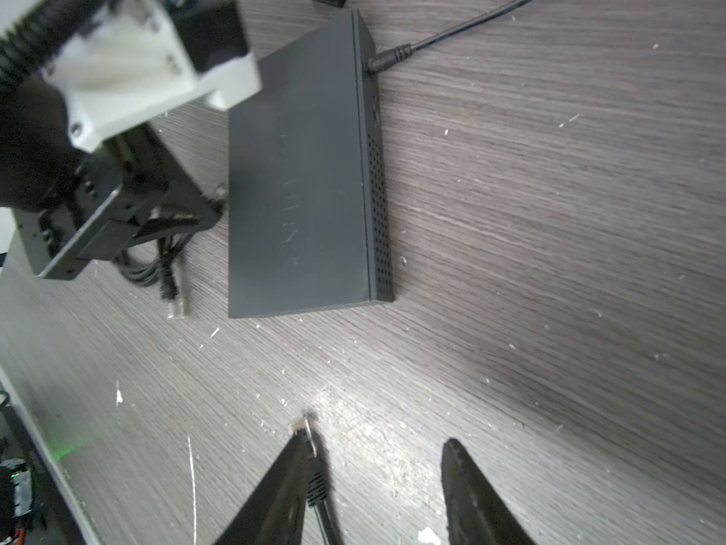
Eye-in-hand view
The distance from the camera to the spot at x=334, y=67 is 17.9 cm.
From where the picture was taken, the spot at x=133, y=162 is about 15.3 cm away.
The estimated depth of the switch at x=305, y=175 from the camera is 18.1 cm.
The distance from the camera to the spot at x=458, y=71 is 17.2 cm.
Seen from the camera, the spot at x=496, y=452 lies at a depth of 14.2 cm.
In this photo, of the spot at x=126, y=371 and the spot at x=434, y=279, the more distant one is the spot at x=126, y=371.
